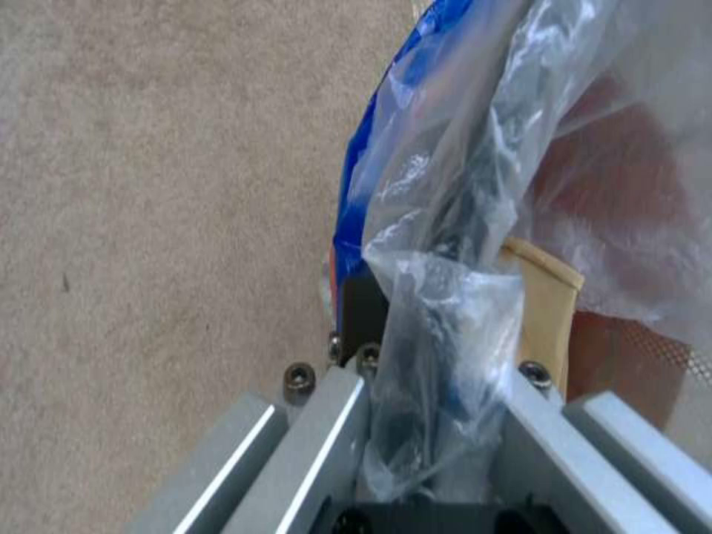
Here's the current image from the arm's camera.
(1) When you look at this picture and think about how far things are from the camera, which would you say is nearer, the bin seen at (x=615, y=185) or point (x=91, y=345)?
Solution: The bin seen at (x=615, y=185).
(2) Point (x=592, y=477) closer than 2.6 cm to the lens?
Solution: No.
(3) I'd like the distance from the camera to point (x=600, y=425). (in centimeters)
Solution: Roughly 7.5 cm.
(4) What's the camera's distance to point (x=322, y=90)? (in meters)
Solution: Roughly 0.427 m.
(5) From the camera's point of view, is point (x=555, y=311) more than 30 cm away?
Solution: No.
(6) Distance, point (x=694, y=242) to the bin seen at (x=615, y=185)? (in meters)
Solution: Roughly 0.037 m.
